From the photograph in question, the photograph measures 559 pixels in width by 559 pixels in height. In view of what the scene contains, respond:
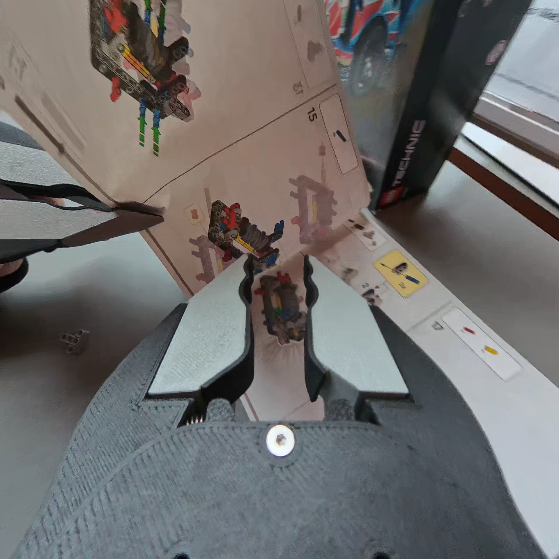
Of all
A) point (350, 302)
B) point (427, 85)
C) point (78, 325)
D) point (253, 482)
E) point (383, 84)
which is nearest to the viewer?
point (253, 482)

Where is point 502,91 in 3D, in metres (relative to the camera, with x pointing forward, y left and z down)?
(0.180, -0.171, -0.144)

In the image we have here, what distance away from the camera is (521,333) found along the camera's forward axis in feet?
0.582

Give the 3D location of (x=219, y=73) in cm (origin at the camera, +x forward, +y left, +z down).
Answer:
(12.8, 3.3, -11.3)

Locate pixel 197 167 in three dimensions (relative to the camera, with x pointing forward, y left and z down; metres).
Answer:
(0.157, 0.055, -0.075)

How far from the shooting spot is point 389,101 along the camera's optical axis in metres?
0.162

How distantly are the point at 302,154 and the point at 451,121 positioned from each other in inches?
4.54

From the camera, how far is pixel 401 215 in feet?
0.782

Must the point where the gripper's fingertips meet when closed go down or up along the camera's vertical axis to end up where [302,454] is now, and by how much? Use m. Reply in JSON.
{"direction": "down", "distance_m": 0.050}

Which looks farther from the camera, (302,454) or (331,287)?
(331,287)

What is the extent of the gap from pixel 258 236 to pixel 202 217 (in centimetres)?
4.7

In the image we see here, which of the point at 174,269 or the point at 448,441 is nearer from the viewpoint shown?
the point at 448,441

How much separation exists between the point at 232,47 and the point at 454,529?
7.53 inches

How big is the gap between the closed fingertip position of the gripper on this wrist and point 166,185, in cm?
9.2

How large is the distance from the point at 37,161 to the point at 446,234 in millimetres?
322

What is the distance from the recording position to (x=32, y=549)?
0.129ft

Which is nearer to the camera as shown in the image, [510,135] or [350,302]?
[350,302]

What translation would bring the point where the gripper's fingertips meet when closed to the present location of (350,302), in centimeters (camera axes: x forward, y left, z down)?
(-5.7, -2.9, 2.3)

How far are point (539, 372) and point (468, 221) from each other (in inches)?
5.32

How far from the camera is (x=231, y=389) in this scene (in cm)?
7.0

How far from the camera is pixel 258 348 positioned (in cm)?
20.3

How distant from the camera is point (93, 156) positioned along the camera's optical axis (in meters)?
0.137

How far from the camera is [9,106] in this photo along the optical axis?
11.6 centimetres

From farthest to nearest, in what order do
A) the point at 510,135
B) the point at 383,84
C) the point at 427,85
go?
1. the point at 510,135
2. the point at 383,84
3. the point at 427,85

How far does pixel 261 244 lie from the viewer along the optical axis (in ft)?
0.661

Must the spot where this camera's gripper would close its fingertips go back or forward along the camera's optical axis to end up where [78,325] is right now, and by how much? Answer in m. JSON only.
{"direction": "forward", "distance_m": 0.093}

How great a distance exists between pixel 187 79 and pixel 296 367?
0.201m
